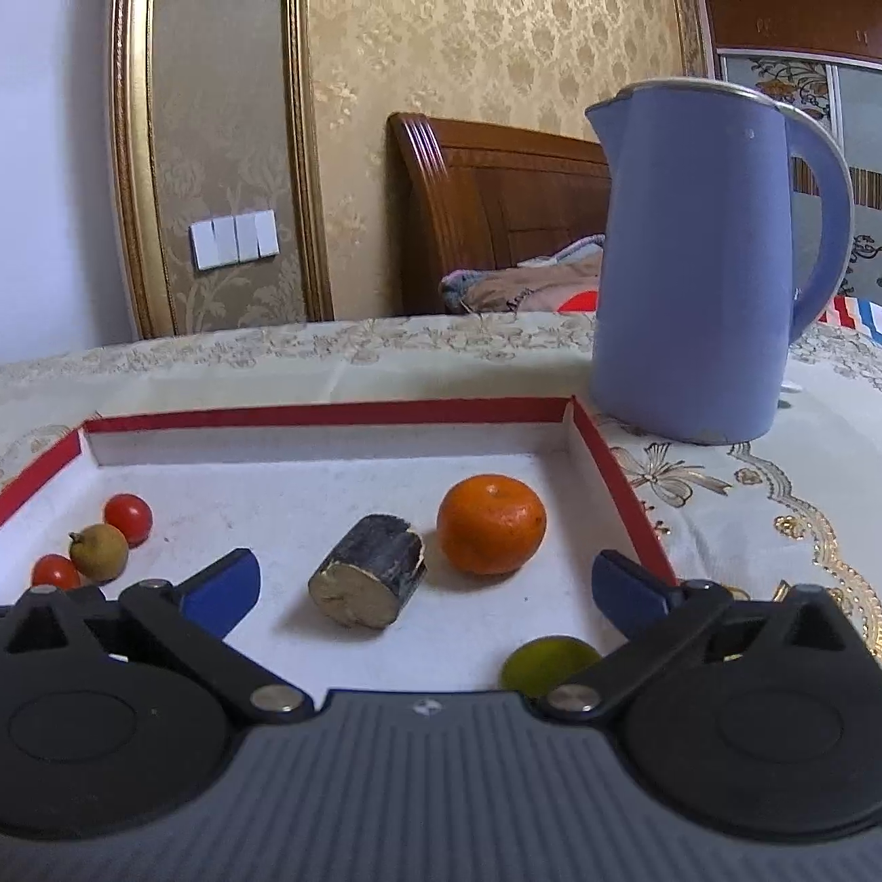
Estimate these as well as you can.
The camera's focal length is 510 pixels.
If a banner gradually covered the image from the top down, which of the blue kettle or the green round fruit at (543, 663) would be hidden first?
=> the blue kettle
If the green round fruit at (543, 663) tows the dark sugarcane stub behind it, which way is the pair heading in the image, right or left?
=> right
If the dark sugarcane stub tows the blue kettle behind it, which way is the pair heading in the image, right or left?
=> left
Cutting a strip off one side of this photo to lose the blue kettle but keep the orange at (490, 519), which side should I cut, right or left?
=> right
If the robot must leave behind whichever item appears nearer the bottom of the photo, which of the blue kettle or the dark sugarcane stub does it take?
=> the blue kettle
